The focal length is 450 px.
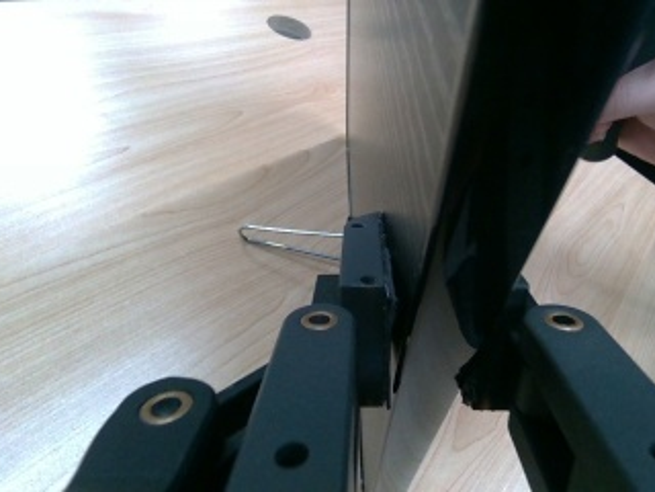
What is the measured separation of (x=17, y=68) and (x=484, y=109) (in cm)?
38.7

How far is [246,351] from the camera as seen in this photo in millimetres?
246

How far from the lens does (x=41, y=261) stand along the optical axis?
24.8 centimetres

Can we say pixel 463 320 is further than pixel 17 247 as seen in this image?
No

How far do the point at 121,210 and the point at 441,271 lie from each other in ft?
0.848

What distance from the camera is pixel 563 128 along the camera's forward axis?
45mm

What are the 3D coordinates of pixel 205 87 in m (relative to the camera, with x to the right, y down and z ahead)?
(-0.101, -0.133, 0.382)

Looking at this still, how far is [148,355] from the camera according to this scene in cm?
23.1

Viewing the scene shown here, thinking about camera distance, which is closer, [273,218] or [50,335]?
[50,335]

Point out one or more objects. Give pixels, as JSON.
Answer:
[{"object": "thin wire stand", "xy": [287, 240]}, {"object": "thin panel", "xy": [396, 124]}]

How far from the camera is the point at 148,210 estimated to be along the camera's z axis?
0.288 meters

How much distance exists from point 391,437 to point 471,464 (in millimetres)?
169

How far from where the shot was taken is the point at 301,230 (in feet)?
1.022

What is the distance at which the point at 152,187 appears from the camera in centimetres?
29.9

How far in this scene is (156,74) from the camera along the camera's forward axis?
374 mm

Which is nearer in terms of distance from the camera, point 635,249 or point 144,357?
point 144,357

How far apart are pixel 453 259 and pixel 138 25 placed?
442 mm

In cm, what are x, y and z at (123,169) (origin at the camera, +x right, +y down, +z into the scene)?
(-13.2, -5.0, 30.2)
